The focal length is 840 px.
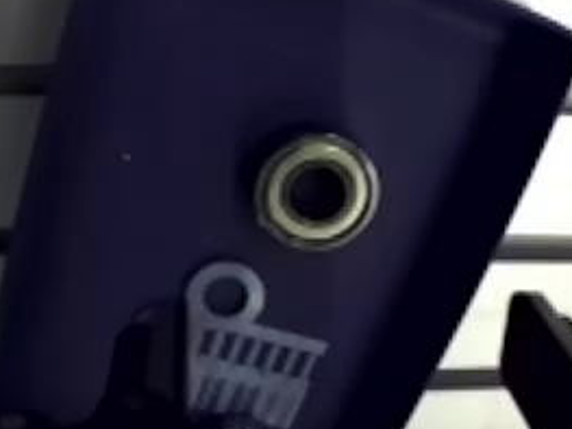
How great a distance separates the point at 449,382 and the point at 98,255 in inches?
5.04

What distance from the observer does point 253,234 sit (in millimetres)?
242

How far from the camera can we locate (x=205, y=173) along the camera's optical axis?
23.3 cm

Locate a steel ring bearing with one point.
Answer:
[316,188]

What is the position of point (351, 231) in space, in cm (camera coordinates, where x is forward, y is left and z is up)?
(23.3, -1.8, -0.5)

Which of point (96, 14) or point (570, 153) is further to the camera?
point (570, 153)

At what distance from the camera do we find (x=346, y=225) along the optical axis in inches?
9.16

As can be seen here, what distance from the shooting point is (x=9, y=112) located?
0.225 m

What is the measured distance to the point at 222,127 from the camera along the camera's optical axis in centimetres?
22.9

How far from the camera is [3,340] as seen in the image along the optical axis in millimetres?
233

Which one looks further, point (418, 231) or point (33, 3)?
point (418, 231)

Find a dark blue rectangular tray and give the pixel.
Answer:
(155,101)

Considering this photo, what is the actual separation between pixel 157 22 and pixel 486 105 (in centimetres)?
9.5

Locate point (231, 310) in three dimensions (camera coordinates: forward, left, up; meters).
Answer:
(0.250, 0.016, -0.029)

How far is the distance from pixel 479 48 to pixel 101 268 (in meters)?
0.126

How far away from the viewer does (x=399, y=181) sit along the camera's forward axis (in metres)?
0.241

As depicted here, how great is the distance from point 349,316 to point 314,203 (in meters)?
0.042

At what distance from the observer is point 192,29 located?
21.8 centimetres

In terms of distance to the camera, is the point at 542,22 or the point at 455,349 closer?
the point at 542,22
